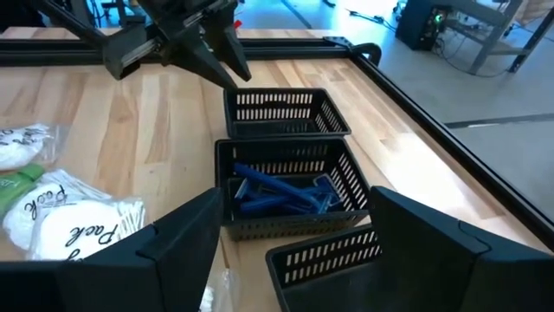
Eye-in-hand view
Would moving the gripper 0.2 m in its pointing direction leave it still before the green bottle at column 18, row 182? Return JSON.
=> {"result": false}
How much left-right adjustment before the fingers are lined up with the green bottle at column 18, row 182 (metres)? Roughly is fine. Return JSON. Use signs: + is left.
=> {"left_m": 0.27}
